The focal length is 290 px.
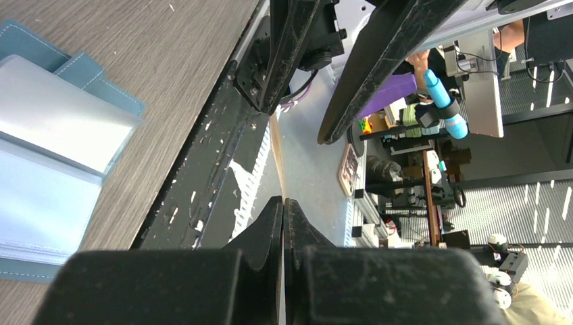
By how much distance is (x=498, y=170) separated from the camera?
12.392 ft

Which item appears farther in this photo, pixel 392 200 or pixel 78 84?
pixel 392 200

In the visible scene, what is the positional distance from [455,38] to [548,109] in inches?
161.85

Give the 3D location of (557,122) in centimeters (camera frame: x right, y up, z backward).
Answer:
(355.6, 53.1, -378.8)

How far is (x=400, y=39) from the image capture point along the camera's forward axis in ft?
0.330

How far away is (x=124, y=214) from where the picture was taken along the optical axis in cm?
26.1

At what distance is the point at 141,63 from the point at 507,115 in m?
4.743

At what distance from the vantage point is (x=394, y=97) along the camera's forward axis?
2.520 feet

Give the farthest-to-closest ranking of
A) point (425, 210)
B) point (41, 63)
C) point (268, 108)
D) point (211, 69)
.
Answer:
point (425, 210) → point (211, 69) → point (41, 63) → point (268, 108)

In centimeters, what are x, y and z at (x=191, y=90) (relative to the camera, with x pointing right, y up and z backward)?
(-11.6, 8.9, -35.5)

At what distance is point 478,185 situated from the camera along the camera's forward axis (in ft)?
12.102

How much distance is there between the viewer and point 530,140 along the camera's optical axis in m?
3.832

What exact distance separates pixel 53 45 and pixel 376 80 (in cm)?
23.5

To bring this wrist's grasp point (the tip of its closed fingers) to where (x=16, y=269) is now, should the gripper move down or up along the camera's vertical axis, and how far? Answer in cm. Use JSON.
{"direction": "down", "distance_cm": 5.1}

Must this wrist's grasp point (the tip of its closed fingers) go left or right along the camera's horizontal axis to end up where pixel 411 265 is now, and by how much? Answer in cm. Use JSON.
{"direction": "right", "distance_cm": 1.7}

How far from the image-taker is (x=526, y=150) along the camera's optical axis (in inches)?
148.95

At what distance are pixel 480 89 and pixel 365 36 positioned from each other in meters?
1.000

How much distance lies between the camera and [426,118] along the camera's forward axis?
2.406 ft

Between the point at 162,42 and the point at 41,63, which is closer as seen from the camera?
the point at 41,63

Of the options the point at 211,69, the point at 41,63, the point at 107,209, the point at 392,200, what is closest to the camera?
the point at 41,63

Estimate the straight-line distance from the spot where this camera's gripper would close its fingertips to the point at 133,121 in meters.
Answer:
0.162

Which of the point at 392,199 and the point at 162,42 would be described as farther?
the point at 392,199

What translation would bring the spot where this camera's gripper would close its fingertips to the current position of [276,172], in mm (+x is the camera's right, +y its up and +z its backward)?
(-13, 4, -339)

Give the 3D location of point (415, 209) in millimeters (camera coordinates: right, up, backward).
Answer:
(1358, -485, -3068)

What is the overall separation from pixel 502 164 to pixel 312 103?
4.183 meters

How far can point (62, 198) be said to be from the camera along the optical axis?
0.209 meters

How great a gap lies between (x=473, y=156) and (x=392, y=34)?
4792mm
